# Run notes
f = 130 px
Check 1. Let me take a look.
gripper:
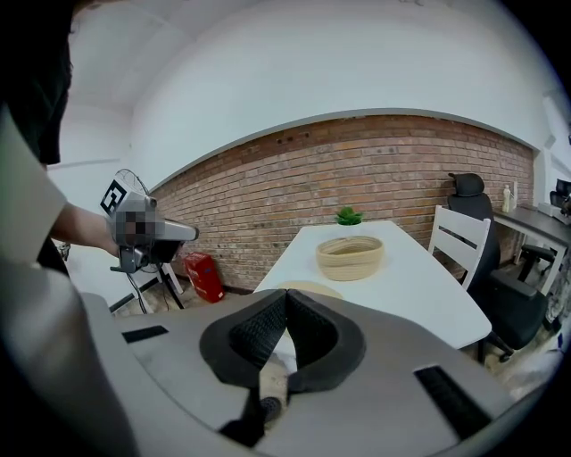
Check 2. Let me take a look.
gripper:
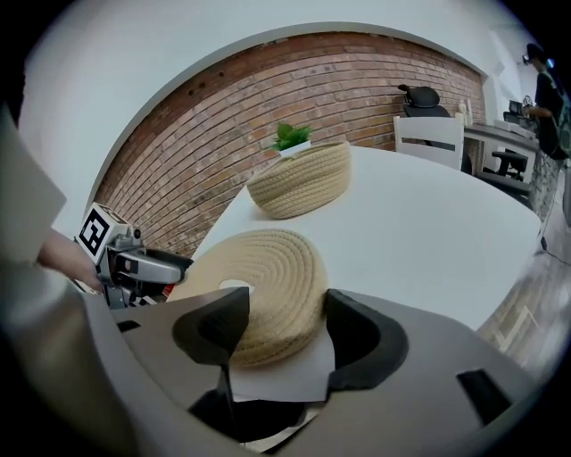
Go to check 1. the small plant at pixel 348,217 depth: 552 millimetres
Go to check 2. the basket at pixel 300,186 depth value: 217 millimetres
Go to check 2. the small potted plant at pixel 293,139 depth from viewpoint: 381 millimetres
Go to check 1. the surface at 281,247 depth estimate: 1103 millimetres
